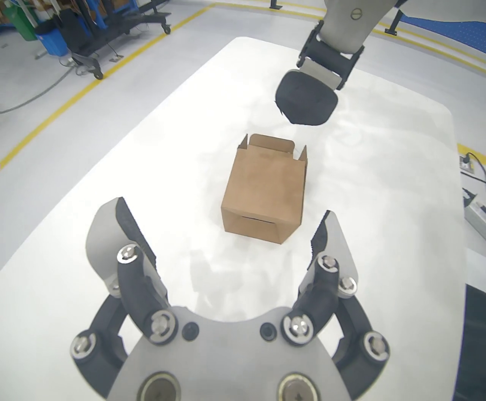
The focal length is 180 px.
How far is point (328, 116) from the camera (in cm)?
17.5
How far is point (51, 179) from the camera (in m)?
1.067
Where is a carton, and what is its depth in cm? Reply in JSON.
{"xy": [266, 189], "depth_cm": 19.3}
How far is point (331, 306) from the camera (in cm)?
6.8
